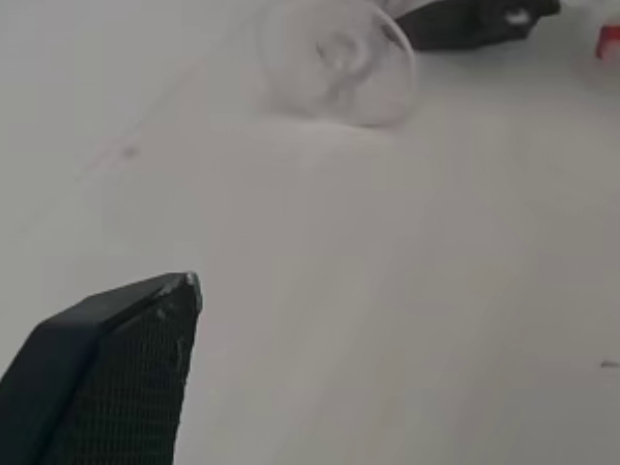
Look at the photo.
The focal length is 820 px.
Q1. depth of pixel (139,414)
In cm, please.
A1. 8.3

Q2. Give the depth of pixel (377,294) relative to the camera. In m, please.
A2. 0.279

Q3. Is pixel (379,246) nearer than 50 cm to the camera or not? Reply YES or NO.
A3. YES

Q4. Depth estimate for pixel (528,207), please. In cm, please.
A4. 29.5

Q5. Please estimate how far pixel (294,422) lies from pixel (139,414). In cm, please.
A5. 17.3

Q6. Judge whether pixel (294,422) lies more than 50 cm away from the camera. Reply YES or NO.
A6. NO

